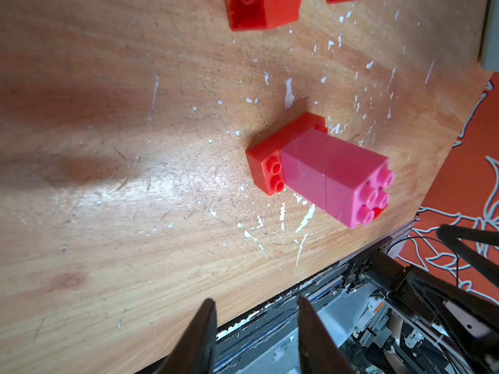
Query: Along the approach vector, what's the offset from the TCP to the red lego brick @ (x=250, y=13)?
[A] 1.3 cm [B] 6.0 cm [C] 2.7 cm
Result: B
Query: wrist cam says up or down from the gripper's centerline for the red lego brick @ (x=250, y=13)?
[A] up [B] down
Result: A
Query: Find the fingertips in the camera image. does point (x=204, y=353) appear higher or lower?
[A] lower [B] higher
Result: A
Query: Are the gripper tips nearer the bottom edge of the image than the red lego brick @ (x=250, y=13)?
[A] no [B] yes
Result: B
